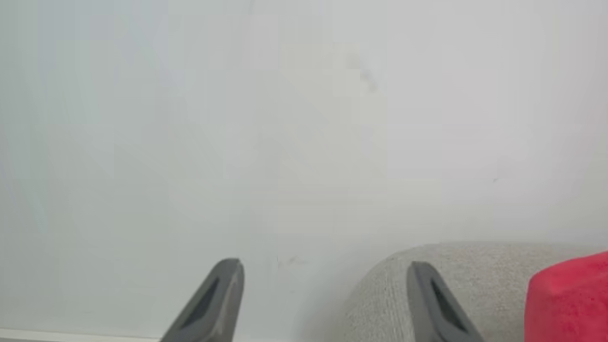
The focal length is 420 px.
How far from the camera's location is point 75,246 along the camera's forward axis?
47.8 centimetres

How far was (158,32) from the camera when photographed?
0.391m

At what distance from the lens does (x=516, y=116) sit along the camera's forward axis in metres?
0.410

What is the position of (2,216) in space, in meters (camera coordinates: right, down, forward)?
(-0.327, 0.050, 0.463)

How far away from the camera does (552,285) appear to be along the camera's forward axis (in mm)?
170

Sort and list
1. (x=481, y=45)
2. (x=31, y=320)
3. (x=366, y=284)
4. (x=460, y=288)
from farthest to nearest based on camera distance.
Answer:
(x=31, y=320)
(x=481, y=45)
(x=366, y=284)
(x=460, y=288)

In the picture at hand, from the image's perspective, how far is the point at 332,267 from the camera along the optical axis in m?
0.485

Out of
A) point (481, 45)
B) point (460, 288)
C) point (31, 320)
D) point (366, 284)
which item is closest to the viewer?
point (460, 288)

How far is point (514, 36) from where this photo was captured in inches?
15.10

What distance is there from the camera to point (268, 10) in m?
0.382

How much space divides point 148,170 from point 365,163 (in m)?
0.221

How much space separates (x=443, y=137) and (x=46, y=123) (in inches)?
15.09

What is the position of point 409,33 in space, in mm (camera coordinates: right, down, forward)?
(92, -119, 386)

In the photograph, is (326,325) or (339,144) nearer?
(339,144)

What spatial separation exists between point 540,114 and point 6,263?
1.983ft

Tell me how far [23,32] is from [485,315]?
433 millimetres

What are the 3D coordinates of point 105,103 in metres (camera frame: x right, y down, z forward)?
(-0.184, -0.061, 0.415)

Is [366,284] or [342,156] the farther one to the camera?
[342,156]

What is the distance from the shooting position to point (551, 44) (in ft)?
1.261

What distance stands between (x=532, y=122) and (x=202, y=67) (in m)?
0.319

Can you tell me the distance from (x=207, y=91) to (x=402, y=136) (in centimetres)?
18.9

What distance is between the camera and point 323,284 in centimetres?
49.5

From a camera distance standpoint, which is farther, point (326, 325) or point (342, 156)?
point (326, 325)
